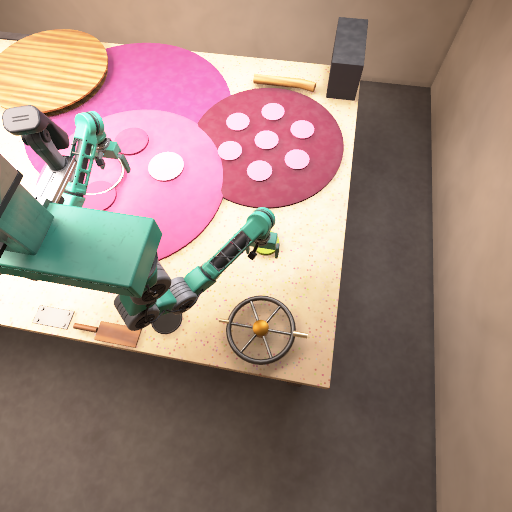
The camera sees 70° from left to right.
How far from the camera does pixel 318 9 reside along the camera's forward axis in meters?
2.695

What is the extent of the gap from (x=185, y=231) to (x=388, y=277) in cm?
141.1

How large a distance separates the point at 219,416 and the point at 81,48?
231.9 centimetres

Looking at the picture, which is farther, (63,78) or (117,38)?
(117,38)

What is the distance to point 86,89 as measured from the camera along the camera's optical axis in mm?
2034

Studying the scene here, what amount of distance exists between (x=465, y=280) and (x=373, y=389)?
31.22 inches

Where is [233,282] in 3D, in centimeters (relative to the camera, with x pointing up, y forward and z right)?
(-11.6, 159.4, -9.9)

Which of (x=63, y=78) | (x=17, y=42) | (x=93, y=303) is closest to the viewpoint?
(x=93, y=303)

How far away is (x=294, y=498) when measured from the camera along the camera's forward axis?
1892mm

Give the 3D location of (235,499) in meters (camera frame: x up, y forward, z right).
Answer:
(-1.271, 1.898, -0.107)

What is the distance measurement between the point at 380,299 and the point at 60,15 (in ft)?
11.528

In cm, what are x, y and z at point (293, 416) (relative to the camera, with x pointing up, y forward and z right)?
(-90.7, 205.5, 21.2)

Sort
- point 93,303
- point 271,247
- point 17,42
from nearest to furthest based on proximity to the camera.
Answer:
point 271,247, point 93,303, point 17,42

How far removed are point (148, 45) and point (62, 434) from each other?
236.5 cm

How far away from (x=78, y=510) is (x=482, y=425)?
202.4 centimetres

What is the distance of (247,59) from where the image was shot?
219.3cm

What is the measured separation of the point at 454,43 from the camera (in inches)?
105.62

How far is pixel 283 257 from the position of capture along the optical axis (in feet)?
5.370

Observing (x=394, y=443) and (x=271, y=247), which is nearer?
(x=271, y=247)

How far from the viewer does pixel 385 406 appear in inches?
81.20

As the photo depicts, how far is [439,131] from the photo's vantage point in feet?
8.872

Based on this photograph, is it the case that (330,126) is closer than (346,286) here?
Yes

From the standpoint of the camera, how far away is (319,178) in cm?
178.7
